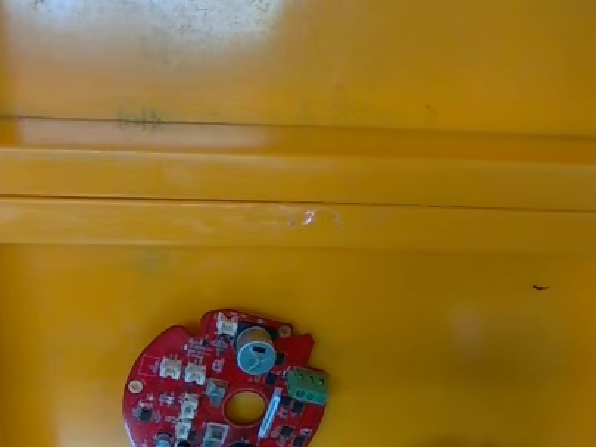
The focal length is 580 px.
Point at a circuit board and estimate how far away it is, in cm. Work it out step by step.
Pixel: (181, 394)
Endpoints: (126, 429), (312, 367)
Apparent size = sqrt((312 - 126)^2 + (429 - 367)^2) = 196 px
True size ≈ 8.8 cm
Depth = focal length * true size / apparent size = 580 * 8.8 / 196 = 26.0 cm
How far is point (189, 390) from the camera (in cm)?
25.6
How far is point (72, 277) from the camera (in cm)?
25.2
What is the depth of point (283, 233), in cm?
18.7
